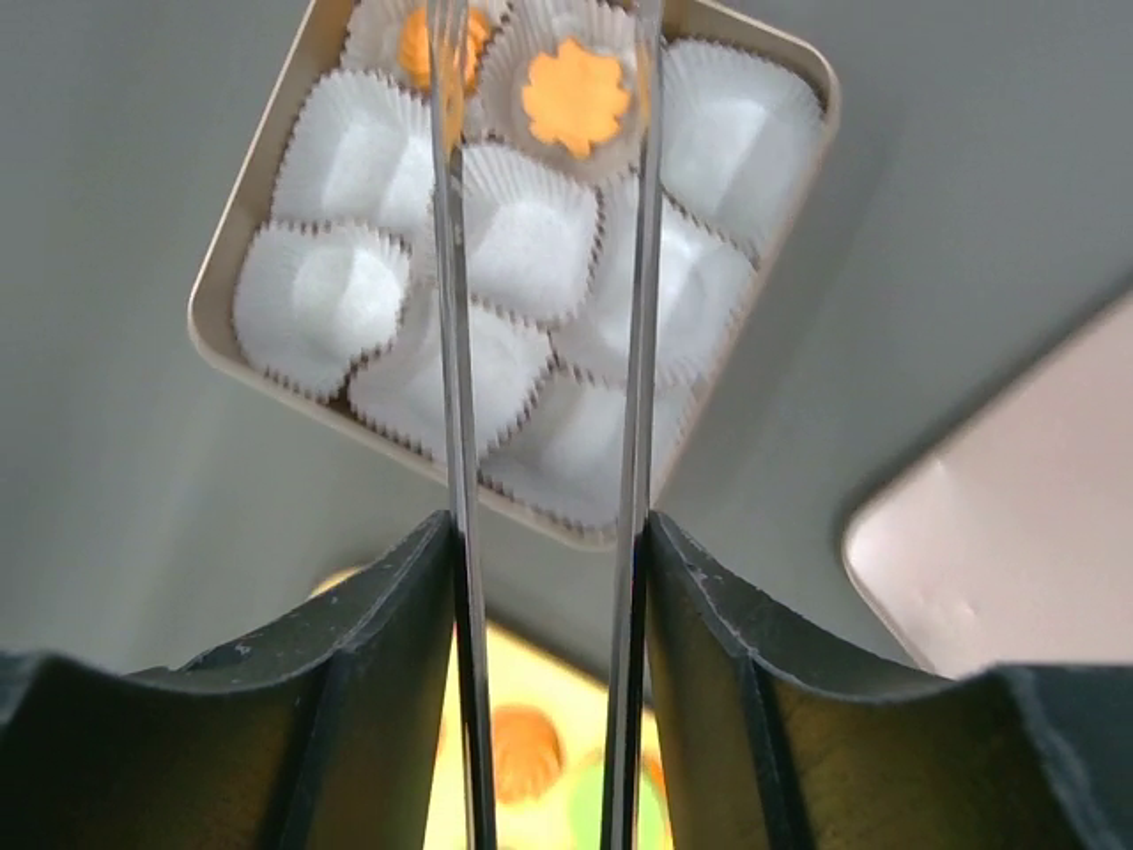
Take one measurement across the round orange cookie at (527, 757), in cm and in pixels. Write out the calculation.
Actual size ≈ 3.8 cm
Opposite edges: (523, 706), (531, 799)
Size in the image = √((531 − 523)² + (799 − 706)²) = 93 px
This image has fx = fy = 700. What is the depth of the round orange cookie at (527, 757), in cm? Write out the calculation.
Depth = focal length × actual size ÷ size in the image = 700 × 3.8 ÷ 93 = 28.6 cm
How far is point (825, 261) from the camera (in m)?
0.28
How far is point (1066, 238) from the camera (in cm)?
26.8
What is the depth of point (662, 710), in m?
0.11
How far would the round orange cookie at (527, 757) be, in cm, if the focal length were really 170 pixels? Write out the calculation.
Depth = focal length × actual size ÷ size in the image = 170 × 3.8 ÷ 93 = 6.9 cm
